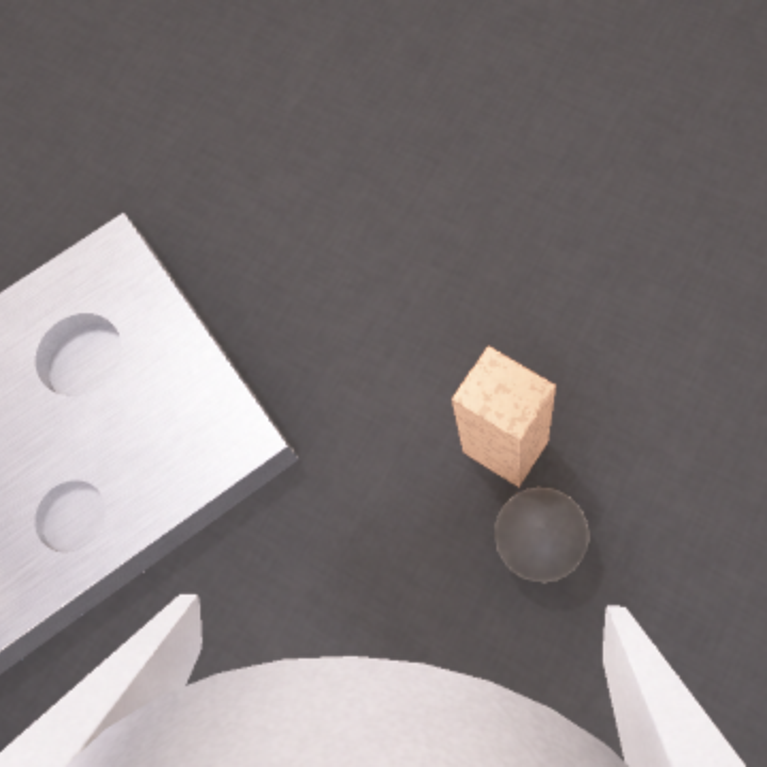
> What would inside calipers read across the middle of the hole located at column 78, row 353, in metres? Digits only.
0.05
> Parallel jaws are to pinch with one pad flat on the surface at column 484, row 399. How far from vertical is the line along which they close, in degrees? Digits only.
1
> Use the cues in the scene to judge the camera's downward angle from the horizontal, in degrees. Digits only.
69
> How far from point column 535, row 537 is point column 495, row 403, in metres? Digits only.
0.07
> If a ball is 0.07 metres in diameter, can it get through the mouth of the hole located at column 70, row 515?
No.
